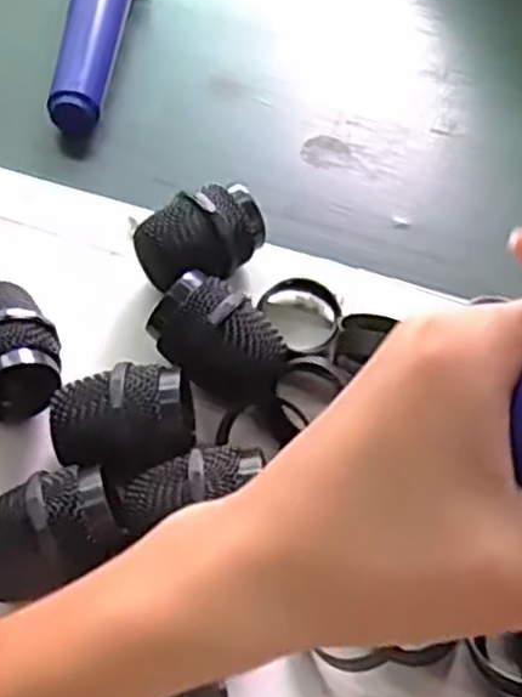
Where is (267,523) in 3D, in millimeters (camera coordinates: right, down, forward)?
(1, 42, 201)

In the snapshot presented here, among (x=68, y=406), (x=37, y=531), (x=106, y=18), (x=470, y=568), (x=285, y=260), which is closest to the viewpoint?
(x=470, y=568)

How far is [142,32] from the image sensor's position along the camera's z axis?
22.11 inches

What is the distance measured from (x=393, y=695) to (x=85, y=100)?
0.35 meters

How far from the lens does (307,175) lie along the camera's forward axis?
0.53 m

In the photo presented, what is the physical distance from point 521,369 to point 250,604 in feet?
0.27

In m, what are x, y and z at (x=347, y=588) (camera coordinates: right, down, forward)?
(0.019, 0.054, 0.190)

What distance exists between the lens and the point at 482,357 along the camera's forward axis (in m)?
0.19

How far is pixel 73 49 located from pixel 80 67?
0.01 m

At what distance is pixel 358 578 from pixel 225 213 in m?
0.24

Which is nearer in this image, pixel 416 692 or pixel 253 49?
pixel 416 692

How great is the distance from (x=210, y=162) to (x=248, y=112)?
0.189ft

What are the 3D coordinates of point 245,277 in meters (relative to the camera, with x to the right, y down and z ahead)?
(-0.008, -0.038, 0.432)

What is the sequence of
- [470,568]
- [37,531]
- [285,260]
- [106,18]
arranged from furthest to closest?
[106,18] > [285,260] > [37,531] > [470,568]

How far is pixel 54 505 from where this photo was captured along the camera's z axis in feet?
1.05

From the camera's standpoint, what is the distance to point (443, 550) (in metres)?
0.18

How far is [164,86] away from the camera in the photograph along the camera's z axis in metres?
0.54

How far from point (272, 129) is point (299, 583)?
41.0 centimetres

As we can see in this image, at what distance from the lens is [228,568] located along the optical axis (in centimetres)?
19.7

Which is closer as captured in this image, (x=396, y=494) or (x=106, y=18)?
(x=396, y=494)

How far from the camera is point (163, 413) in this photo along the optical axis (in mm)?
346

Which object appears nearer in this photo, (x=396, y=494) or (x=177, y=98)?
(x=396, y=494)

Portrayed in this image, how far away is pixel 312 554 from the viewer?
0.632 ft
